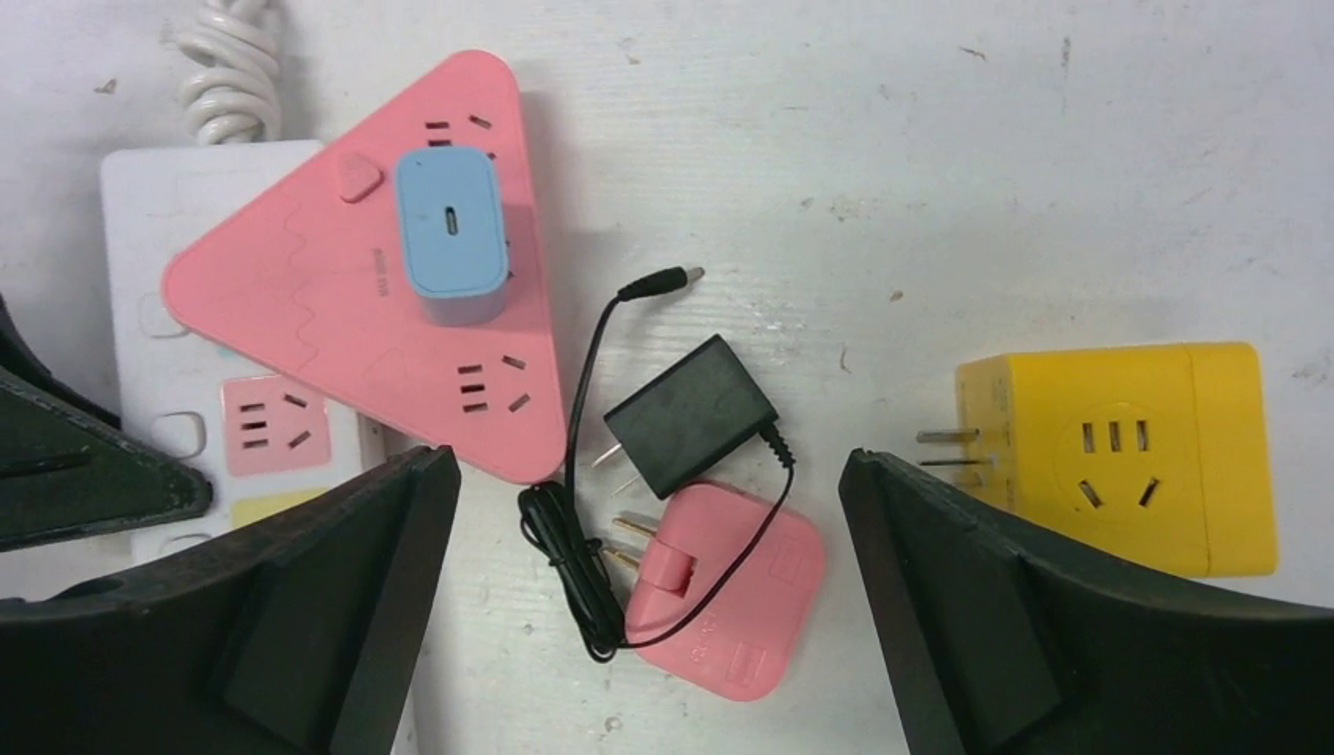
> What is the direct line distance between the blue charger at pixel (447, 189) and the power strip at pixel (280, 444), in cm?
11.5 cm
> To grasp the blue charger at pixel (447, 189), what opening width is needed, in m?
0.028 m
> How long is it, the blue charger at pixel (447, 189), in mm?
53 mm
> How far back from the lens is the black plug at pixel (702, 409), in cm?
22.3 cm
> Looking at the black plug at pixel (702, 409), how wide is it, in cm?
3.4 cm
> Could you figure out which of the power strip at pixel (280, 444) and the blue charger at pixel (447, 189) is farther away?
the power strip
